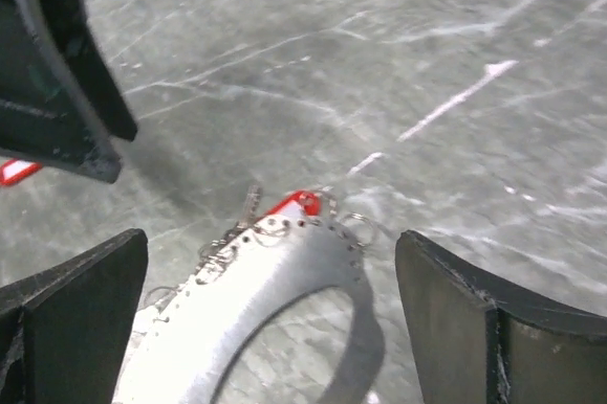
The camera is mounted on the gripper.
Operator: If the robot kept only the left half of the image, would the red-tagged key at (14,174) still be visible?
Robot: yes
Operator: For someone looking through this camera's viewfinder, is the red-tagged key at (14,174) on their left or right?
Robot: left
